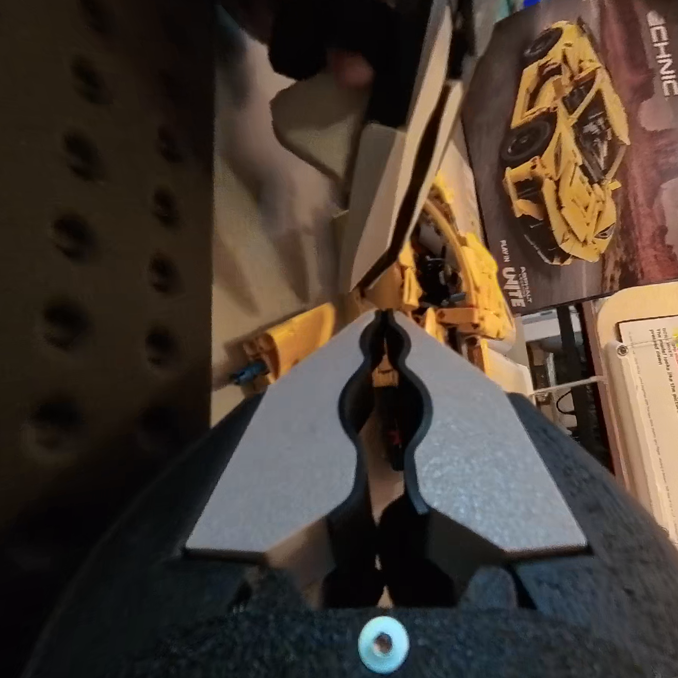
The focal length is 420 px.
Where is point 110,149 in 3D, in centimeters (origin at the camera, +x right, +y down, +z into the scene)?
(-5.7, -4.9, 11.9)

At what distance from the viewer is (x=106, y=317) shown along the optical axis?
0.109 metres

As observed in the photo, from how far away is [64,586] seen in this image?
0.089 m

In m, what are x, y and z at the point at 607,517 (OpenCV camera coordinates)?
(0.044, 0.029, 0.061)

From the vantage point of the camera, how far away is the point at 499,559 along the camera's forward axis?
59mm

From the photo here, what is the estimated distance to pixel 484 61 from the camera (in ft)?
1.817

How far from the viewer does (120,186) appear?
120 mm

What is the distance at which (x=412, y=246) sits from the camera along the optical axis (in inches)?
9.56

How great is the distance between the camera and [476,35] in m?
0.168

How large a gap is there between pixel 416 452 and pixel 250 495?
3.1 centimetres

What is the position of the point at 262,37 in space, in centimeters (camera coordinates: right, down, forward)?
(-3.0, -13.0, 19.4)

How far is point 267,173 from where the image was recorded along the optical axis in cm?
20.8

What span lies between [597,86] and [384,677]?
64.0 centimetres

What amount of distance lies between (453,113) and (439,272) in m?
0.083

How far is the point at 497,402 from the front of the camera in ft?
0.291
